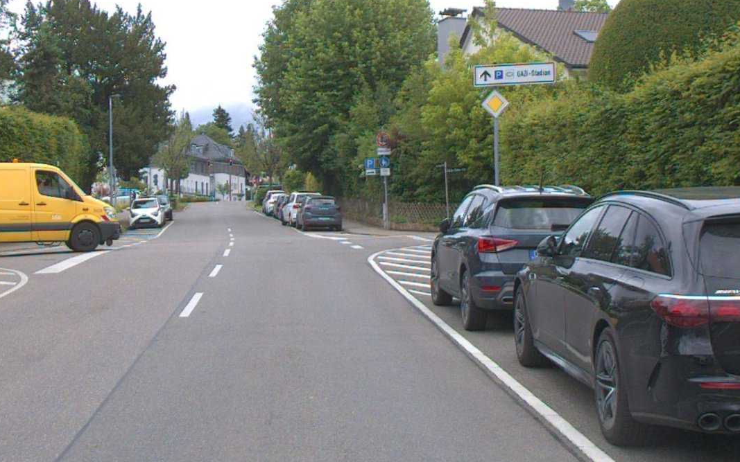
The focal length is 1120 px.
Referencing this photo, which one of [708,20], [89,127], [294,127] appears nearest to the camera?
[708,20]

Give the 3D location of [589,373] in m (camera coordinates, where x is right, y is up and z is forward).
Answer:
(1.51, -0.94, 7.91)

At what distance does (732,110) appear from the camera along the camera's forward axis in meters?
13.4

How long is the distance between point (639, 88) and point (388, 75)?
49.2 metres

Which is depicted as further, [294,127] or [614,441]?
[294,127]

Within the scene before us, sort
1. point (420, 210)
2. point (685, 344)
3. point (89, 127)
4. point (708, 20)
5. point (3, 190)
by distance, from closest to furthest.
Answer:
point (685, 344) → point (708, 20) → point (3, 190) → point (420, 210) → point (89, 127)

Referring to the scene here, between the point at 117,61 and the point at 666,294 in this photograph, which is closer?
the point at 666,294

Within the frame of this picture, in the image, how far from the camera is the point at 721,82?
44.4 feet

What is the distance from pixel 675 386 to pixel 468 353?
452 cm

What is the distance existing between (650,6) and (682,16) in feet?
1.81

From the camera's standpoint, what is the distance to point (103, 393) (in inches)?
331

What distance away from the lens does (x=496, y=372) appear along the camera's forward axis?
959 centimetres

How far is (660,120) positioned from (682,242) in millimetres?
9658

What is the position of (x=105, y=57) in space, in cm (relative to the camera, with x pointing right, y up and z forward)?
(-1430, 894, 5965)

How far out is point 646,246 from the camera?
23.3 ft

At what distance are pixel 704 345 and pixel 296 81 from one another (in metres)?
58.9

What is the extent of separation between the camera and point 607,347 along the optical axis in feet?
24.0

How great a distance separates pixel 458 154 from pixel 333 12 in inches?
870

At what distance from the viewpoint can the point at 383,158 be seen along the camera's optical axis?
48.8 meters

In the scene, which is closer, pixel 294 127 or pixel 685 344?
pixel 685 344

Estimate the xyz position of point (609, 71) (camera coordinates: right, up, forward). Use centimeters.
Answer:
(394, 252, 1863)

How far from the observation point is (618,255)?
757 centimetres

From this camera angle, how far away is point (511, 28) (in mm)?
53591
